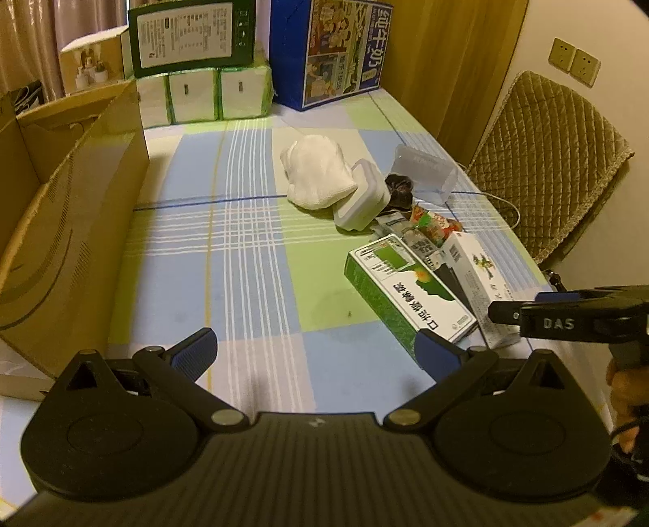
Query: Can you estimate how far the point at x=130, y=264 is from the point at x=172, y=88 (cm)?
Result: 31.8
Query: Which lies at a shorter distance from the camera: the point at x=347, y=417 or the point at x=130, y=264?
Result: point at x=347, y=417
Query: checking depth order, the point at x=355, y=239 or the point at x=227, y=412 nearer the camera?
Result: point at x=227, y=412
Query: Can you tell how much farther the camera is from the point at x=172, y=88 than from the point at x=162, y=43 (cm)?
Result: 6.0
Query: Tell me the distance between the camera and the point at x=417, y=325. I need it in cm.
Result: 21.9
Query: What is the distance between the point at x=227, y=412 and the point at x=355, y=239, measured point to point (cm)?
Result: 27.1
